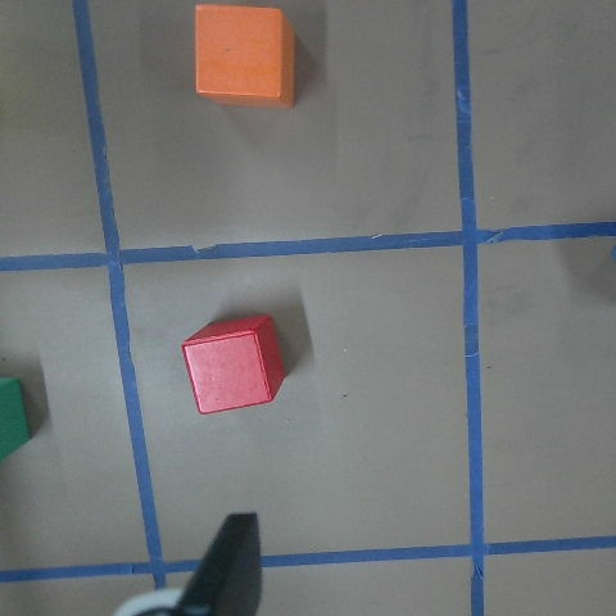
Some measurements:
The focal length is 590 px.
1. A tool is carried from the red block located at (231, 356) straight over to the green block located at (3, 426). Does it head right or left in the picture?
left
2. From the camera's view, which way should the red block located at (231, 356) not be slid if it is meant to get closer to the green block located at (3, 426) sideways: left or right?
right
